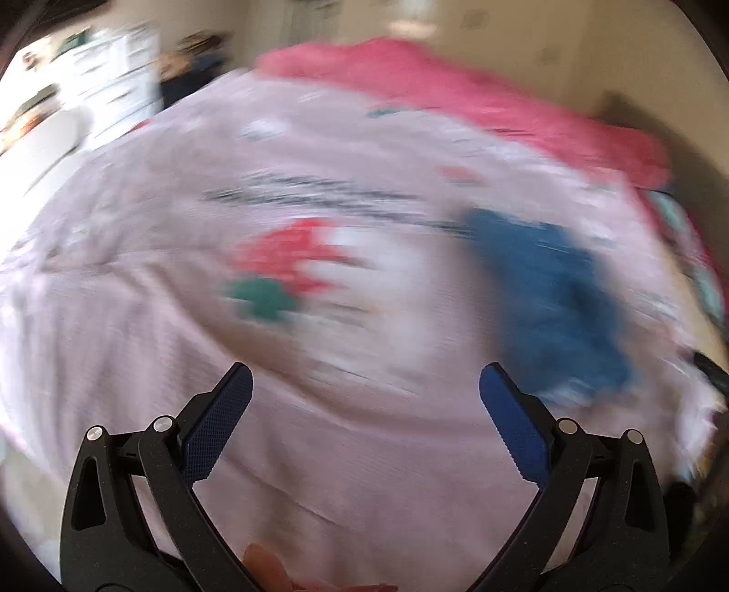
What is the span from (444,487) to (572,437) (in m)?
0.10

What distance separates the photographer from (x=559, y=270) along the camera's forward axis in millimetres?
204

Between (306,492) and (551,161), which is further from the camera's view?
(551,161)

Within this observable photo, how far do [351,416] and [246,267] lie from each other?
12.8cm

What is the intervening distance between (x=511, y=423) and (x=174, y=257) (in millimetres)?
237

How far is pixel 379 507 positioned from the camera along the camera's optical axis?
0.378 feet

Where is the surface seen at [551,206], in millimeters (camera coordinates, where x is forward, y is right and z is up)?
(381, 315, 142)

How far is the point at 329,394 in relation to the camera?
149 mm

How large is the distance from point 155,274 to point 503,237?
0.910 feet

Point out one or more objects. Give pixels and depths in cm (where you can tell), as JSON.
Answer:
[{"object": "blue denim pants", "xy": [551, 301]}, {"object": "pink strawberry-print bedspread", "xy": [365, 456], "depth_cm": 13.1}, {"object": "white dresser", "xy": [114, 78]}]

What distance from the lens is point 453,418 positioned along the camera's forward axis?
0.492 ft

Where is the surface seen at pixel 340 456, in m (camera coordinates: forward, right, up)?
(0.129, -0.013, -0.088)

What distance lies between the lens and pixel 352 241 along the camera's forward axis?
233 millimetres

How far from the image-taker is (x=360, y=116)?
0.43 metres

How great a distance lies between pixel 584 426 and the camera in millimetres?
151

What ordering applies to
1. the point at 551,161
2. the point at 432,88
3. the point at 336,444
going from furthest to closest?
1. the point at 432,88
2. the point at 551,161
3. the point at 336,444

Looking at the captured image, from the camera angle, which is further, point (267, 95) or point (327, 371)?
point (267, 95)

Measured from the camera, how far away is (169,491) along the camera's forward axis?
0.04 meters
